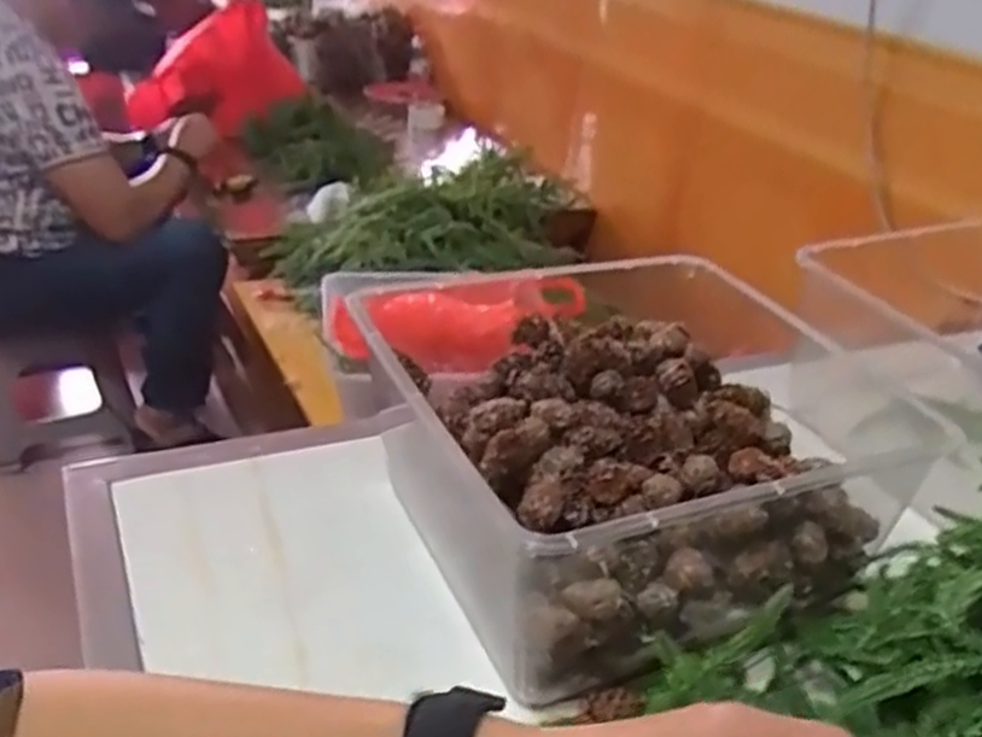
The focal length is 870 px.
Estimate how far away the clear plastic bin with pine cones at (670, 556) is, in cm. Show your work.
Opposite edges: (462, 613), (943, 418)
Real size ≈ 34.3 cm
Size in pixels = √((943 − 462)² + (613 − 418)²) = 519 px
Distance from the camera = focal length × real size ÷ size in pixels = 870 × 34.3 ÷ 519 = 57.5 cm
